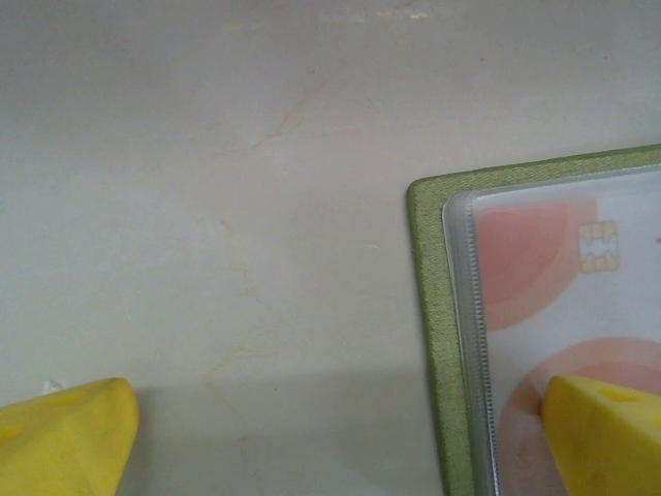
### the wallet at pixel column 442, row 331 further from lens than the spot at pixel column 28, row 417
Yes.

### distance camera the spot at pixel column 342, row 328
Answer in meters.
0.102 m.

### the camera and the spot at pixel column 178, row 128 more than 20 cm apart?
No.

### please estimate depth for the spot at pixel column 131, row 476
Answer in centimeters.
10.3 cm.

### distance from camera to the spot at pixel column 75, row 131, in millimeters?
99 mm.

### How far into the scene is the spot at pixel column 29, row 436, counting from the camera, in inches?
2.6 in.

